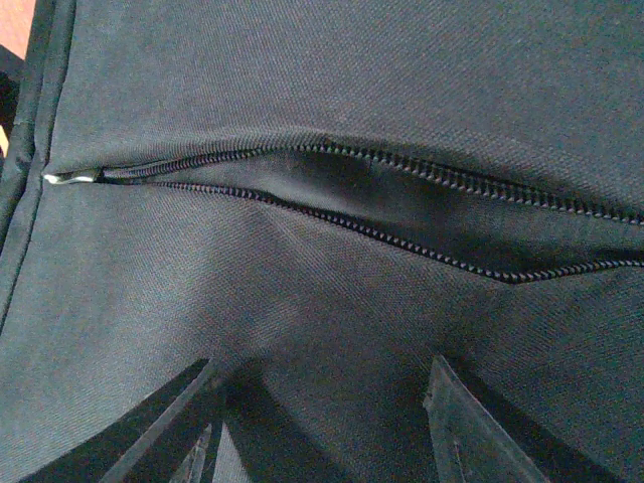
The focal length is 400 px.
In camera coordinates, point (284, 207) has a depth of 0.102 meters.
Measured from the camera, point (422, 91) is 0.090 meters away.
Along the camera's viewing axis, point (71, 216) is 0.138 meters out.
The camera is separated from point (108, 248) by 0.123 meters.
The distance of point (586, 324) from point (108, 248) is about 0.131 meters.
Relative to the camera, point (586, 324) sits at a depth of 0.084 meters.
